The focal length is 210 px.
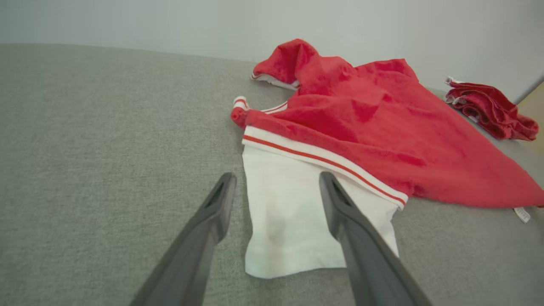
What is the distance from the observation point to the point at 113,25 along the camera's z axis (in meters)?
0.428

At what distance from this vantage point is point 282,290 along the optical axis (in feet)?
0.403

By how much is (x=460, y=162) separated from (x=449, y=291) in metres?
0.167

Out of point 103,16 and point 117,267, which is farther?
point 103,16

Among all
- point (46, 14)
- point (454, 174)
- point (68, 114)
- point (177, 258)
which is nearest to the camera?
point (177, 258)

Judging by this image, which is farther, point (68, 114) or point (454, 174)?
point (454, 174)

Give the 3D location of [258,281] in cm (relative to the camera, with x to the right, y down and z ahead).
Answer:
(-0.7, 7.9, 12.2)

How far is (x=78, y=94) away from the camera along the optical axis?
19.8cm

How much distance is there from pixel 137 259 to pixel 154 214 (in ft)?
0.086

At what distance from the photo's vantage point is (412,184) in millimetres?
186

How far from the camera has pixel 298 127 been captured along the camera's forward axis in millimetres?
186

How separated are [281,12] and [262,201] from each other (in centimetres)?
49.4

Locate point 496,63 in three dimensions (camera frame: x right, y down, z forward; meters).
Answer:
(0.891, -0.334, 0.776)

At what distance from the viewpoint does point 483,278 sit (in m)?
0.157

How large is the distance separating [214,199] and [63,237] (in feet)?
0.328

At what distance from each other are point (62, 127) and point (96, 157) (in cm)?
5.0

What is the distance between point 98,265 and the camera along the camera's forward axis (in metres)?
0.109

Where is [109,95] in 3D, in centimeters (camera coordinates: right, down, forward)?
(-16.0, -5.2, 20.4)

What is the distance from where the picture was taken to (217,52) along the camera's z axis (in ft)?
1.705

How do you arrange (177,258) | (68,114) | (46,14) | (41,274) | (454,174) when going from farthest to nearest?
(46,14), (454,174), (68,114), (41,274), (177,258)

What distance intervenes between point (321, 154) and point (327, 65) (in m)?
0.134

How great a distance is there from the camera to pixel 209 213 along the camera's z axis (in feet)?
0.261

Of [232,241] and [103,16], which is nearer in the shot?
[232,241]
